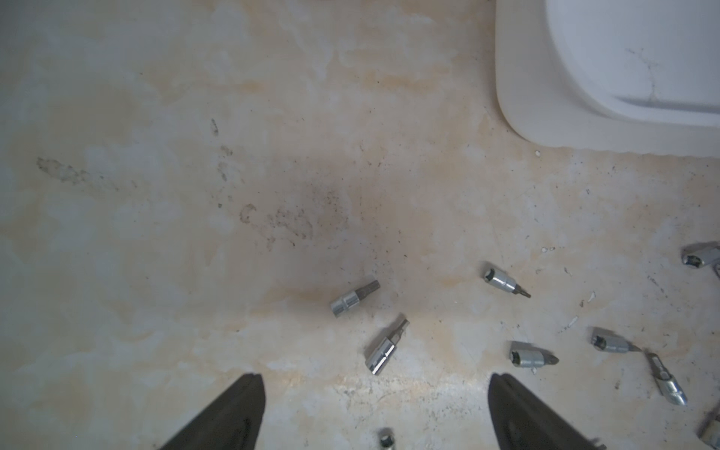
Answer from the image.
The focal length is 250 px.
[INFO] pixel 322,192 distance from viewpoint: 16.4 cm
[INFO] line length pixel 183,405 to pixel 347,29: 24.8 cm
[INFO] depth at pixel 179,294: 15.5 cm
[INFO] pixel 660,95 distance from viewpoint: 17.9 cm
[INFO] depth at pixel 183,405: 15.4 cm
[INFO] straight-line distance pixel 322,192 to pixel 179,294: 10.6 cm
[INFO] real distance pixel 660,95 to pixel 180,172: 33.1 cm
